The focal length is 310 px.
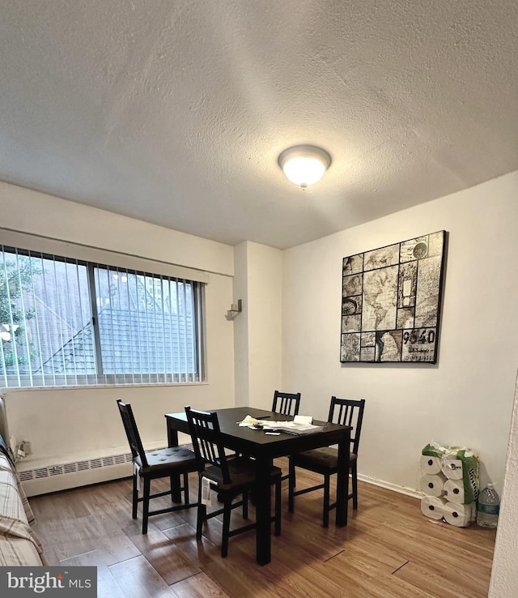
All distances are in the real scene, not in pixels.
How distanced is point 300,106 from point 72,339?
109 inches

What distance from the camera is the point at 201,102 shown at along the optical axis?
164cm

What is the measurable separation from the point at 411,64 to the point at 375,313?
2.08 m

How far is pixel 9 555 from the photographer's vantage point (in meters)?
0.97

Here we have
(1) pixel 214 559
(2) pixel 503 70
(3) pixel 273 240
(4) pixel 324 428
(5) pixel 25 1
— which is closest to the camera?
(5) pixel 25 1

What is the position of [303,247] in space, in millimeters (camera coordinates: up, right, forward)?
(650, 568, 3920)

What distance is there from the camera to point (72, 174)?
7.84 feet

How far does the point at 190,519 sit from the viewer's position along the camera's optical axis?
7.46 ft

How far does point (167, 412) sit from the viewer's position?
3467 mm

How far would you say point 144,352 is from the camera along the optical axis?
342cm

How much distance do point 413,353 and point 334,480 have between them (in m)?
1.47

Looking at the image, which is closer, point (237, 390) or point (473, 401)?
point (473, 401)

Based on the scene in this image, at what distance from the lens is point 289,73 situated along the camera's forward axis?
1461 millimetres

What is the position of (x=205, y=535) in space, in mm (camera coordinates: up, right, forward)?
(-1579, -360, 2076)

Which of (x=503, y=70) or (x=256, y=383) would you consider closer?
(x=503, y=70)

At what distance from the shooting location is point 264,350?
156 inches

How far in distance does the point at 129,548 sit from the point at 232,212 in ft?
8.88

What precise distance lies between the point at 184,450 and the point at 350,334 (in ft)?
6.35

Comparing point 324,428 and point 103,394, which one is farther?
point 103,394

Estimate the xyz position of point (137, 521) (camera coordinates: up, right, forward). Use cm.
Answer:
(-159, -87, 222)

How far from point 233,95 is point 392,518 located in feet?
9.83

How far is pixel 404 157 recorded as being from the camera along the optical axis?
6.95 feet

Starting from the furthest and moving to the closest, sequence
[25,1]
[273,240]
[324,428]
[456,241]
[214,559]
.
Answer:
[273,240]
[456,241]
[324,428]
[214,559]
[25,1]
